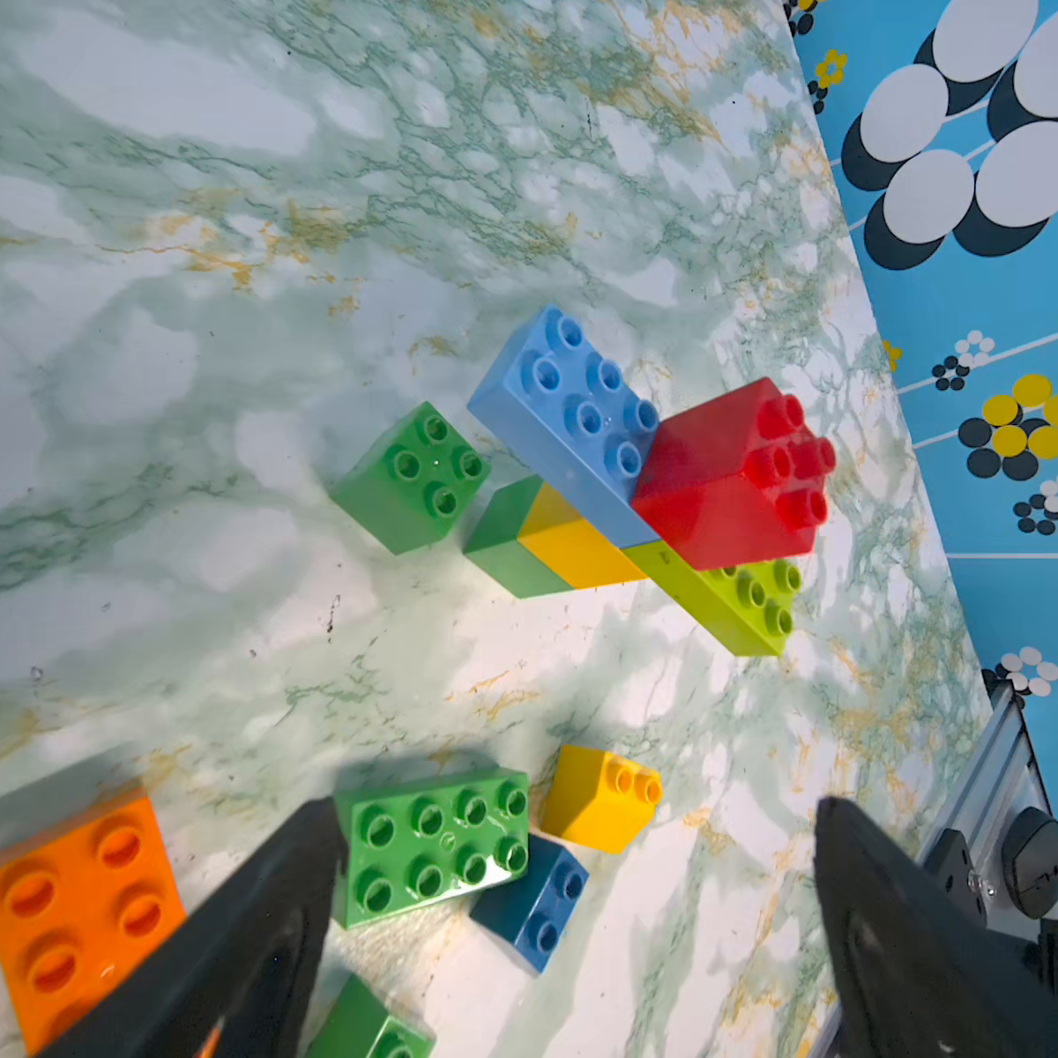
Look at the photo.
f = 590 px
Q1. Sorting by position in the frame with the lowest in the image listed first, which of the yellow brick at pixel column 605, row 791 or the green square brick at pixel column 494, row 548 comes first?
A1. the yellow brick

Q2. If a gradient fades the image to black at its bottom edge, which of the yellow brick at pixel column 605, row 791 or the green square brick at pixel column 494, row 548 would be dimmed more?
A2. the yellow brick

